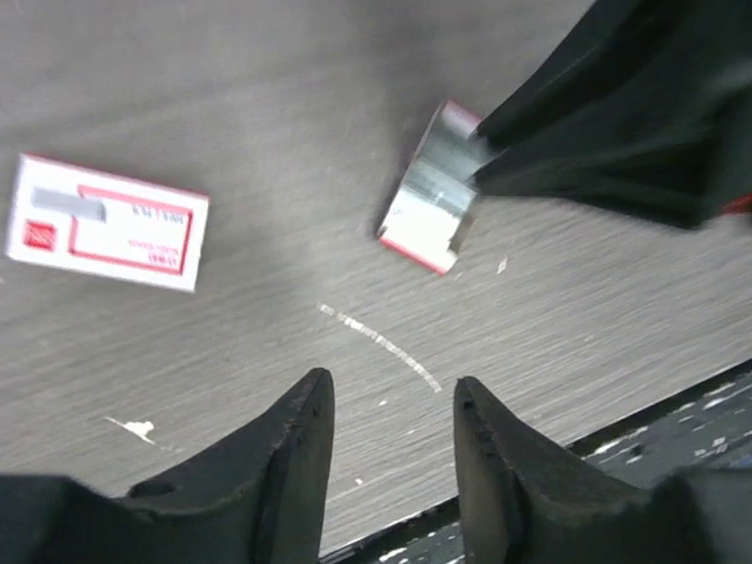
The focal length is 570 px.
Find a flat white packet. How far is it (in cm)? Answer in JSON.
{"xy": [108, 239], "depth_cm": 22.3}
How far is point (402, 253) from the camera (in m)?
0.276
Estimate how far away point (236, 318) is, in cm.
25.7
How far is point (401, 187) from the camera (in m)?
0.268
